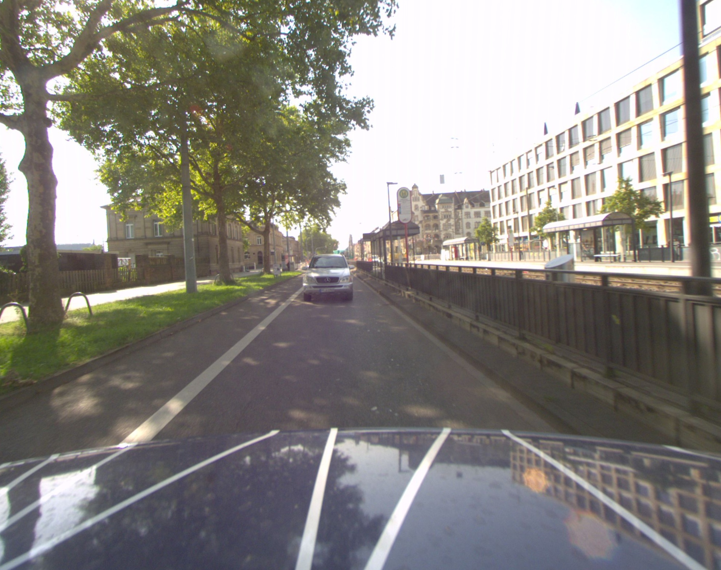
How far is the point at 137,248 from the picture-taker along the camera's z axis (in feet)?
130

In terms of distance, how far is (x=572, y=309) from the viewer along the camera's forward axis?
3.60 metres

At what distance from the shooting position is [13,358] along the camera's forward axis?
5.23 m

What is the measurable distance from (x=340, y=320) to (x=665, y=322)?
704 cm

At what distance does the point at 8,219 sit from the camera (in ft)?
82.8

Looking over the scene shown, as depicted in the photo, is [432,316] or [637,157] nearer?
[432,316]

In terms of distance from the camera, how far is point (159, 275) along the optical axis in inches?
1119

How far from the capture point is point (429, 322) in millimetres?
7955

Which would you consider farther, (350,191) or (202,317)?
(350,191)

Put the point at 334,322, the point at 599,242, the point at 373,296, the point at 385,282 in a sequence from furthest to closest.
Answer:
1. the point at 599,242
2. the point at 385,282
3. the point at 373,296
4. the point at 334,322

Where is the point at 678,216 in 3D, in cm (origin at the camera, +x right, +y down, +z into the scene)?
(3226, -713, 3642)

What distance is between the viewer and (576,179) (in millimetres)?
50246

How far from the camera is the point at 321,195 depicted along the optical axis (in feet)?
106

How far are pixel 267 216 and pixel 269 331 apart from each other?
1151 inches

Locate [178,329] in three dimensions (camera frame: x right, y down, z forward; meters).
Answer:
(-4.31, 1.05, 7.60)

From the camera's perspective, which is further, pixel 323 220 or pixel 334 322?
pixel 323 220

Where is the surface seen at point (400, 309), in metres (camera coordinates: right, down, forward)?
(1.12, 0.69, 9.96)

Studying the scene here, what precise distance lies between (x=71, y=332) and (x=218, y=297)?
22.2 feet

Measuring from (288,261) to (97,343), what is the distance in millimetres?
45333

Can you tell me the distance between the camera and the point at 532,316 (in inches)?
169

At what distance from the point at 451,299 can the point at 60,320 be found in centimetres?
938

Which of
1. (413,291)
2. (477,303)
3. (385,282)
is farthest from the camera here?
(385,282)

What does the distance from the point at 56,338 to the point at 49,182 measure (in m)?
3.82
